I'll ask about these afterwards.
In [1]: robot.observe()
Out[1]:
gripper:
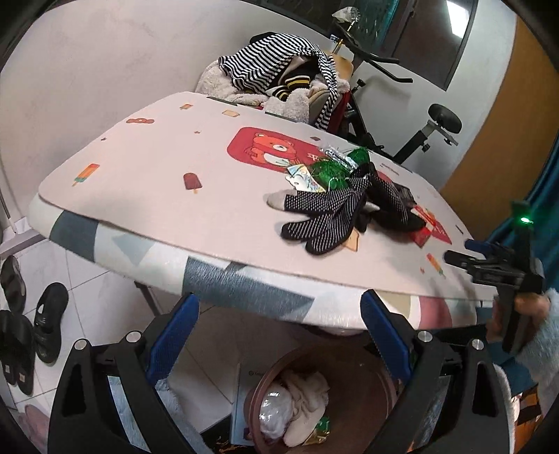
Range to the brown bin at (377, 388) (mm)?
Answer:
Approx. 291 millimetres.
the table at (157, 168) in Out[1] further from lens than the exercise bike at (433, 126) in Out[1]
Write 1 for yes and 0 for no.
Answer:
0
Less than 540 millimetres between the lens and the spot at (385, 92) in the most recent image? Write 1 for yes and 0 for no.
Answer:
0
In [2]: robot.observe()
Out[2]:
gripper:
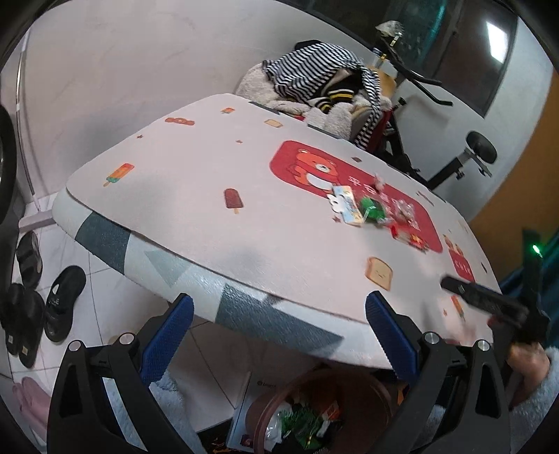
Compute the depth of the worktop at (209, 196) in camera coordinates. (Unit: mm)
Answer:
Approx. 242 millimetres.
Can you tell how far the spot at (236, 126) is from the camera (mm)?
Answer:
Approx. 396 millimetres.
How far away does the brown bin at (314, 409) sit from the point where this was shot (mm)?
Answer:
Approx. 328 millimetres.
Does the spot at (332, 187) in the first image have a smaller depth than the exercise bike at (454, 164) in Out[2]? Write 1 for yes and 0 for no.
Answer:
1
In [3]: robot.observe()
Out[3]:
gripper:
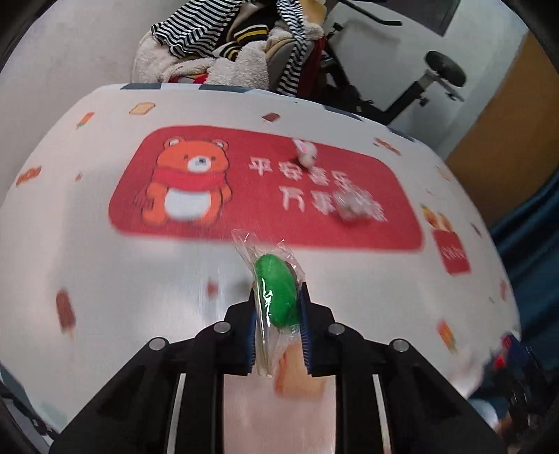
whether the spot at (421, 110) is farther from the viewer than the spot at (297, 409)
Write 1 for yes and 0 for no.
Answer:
1
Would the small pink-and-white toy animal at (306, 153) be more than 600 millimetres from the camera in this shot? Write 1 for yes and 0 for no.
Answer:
0
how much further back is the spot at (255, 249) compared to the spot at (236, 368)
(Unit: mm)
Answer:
Approx. 113 millimetres.
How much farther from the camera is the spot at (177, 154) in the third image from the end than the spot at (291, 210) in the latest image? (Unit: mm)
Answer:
64 millimetres.
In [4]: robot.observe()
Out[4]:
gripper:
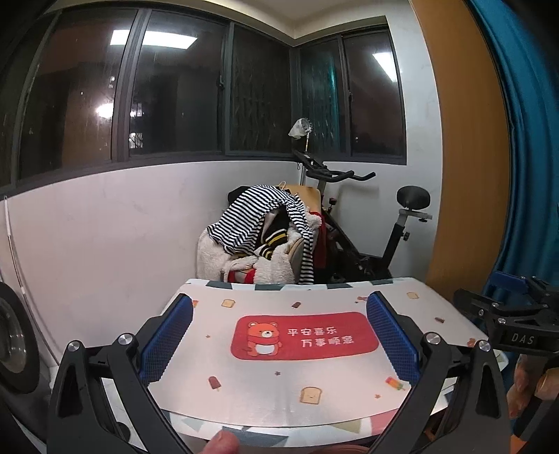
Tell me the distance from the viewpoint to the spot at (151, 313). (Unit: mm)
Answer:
Approx. 1060 millimetres.
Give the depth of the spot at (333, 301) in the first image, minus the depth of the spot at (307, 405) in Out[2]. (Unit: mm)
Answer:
-140 millimetres.
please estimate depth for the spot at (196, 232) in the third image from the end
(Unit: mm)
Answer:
Approx. 204 millimetres.
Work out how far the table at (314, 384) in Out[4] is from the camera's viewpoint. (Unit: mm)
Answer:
Approx. 362 millimetres.
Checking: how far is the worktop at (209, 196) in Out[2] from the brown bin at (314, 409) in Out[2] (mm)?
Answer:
Approx. 445 millimetres.
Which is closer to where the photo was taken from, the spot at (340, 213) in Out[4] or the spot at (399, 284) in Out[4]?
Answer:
The spot at (399, 284) in Out[4].
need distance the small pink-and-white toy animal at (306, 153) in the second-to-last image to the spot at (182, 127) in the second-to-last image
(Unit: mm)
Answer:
Approx. 172 millimetres.
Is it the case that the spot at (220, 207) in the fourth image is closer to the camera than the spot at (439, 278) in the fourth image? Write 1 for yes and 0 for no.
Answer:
0
